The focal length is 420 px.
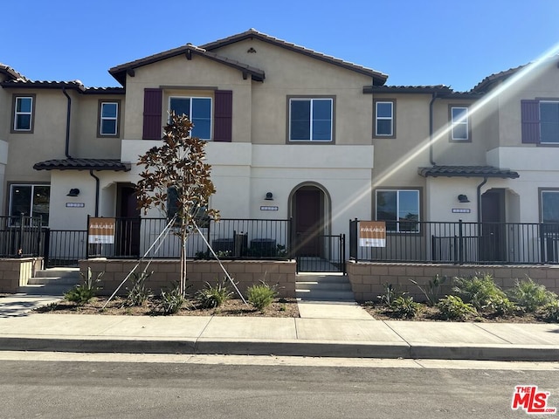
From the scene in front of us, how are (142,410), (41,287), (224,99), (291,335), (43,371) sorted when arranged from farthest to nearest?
1. (224,99)
2. (41,287)
3. (291,335)
4. (43,371)
5. (142,410)

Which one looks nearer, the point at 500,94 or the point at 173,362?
the point at 173,362

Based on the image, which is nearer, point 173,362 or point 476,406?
point 476,406

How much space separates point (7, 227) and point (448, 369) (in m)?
11.8

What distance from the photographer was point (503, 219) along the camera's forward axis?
49.7 feet

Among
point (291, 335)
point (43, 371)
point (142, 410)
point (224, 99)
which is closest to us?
point (142, 410)

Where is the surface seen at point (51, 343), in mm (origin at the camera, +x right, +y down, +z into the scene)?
(-3664, 2151, 6715)

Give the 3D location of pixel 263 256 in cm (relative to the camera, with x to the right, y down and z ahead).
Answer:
(-44, 126, 1127)

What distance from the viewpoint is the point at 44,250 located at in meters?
12.0

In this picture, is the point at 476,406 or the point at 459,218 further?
the point at 459,218

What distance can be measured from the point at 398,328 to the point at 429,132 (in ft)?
30.3

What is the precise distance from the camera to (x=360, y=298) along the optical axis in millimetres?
10469

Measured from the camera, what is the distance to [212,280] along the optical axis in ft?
34.7

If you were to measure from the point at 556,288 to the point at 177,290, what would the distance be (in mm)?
9288

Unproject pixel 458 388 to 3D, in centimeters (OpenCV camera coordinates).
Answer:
(224, 224, 525)

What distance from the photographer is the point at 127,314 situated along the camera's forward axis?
8625mm

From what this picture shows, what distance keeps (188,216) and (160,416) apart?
5.94 m

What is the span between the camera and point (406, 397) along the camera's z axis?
4910 mm

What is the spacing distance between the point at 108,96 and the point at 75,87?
110cm

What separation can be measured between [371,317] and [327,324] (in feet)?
4.05

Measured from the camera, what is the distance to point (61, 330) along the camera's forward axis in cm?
729

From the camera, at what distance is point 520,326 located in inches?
320

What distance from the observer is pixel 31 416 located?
4.25 metres
